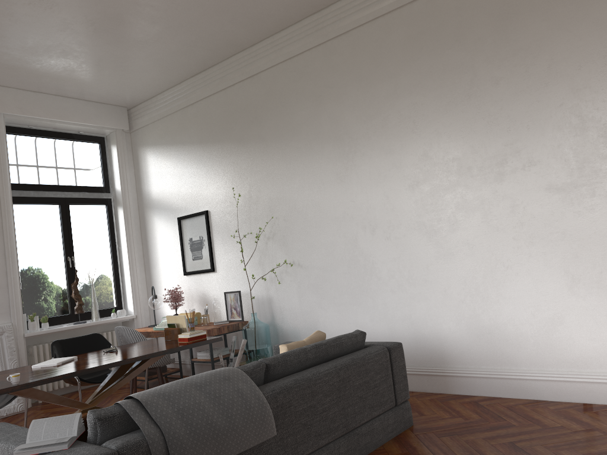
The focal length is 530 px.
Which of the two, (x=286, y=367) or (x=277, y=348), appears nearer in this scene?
(x=286, y=367)

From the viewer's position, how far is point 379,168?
17.2 feet

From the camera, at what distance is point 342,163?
18.1 feet

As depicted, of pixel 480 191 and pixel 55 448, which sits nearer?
pixel 55 448

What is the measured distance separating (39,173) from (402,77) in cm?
509

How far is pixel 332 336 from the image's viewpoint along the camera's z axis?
569 cm

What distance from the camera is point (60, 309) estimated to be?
7.16 meters

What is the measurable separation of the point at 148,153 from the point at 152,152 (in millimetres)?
95

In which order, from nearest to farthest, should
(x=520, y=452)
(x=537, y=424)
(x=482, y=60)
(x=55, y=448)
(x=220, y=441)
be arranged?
(x=55, y=448) → (x=220, y=441) → (x=520, y=452) → (x=537, y=424) → (x=482, y=60)

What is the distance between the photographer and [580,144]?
13.3 feet

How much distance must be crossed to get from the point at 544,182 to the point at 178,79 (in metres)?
4.85

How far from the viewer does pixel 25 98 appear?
22.1ft

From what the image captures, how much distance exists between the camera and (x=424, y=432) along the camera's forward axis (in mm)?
3855

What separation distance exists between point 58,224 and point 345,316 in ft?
14.2

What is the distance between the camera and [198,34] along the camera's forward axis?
5.79 meters

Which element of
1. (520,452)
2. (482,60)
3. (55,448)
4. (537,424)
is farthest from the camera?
(482,60)

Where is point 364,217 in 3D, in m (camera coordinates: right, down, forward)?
(0.63, -0.22, 5.36)

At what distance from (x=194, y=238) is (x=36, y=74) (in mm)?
2744

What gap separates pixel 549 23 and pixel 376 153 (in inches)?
72.4

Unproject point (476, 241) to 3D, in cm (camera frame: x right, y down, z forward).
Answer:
(152, 2, 462)

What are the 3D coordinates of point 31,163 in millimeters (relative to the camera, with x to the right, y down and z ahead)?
(-3685, -1019, 7125)

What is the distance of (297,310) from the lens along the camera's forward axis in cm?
599

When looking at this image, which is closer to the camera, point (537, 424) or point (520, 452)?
point (520, 452)
